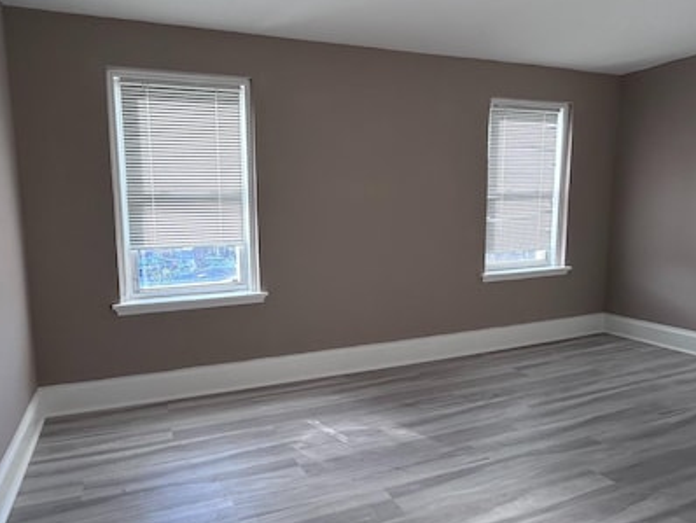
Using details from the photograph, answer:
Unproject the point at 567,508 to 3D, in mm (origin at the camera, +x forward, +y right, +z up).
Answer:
(2079, 917, -1069)

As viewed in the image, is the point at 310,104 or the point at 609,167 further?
the point at 609,167

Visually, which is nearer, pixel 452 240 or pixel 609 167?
pixel 452 240

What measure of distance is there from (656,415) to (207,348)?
2.90 metres

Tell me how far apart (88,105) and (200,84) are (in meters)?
0.72

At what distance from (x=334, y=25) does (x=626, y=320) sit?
3.92 metres

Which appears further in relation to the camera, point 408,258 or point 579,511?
point 408,258

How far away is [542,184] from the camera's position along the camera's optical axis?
4.45 metres

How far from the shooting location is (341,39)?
3205mm

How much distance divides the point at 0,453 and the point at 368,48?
11.2ft

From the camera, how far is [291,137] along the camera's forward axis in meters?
3.14

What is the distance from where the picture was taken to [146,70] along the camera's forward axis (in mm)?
2628

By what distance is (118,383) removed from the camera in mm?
2741

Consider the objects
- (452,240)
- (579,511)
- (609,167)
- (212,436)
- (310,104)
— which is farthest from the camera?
(609,167)

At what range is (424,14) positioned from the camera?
2924 mm

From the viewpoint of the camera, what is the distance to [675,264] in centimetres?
443

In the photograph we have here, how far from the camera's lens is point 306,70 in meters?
3.17

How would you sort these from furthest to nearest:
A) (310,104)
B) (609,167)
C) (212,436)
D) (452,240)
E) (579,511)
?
1. (609,167)
2. (452,240)
3. (310,104)
4. (212,436)
5. (579,511)

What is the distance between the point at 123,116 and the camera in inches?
103

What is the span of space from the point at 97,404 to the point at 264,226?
65.0 inches

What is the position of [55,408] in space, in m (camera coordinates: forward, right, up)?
(2.57, -1.89, -0.95)

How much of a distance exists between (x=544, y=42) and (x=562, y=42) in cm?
14

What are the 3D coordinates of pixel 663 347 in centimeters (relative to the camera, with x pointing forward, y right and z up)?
(450, 277, -78)
